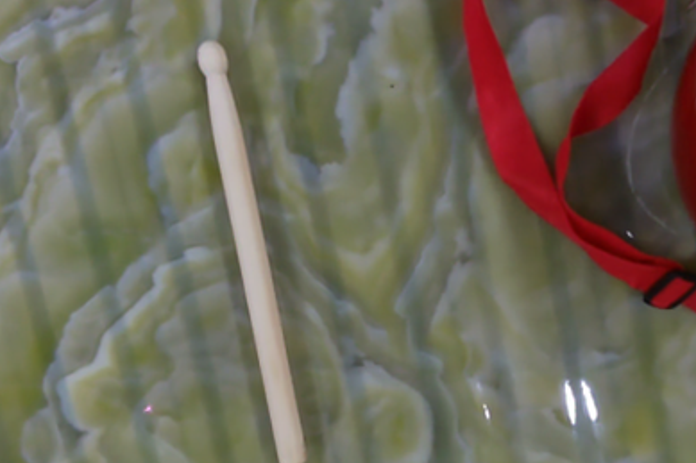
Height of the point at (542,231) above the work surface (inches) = 0.0
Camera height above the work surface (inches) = 17.2
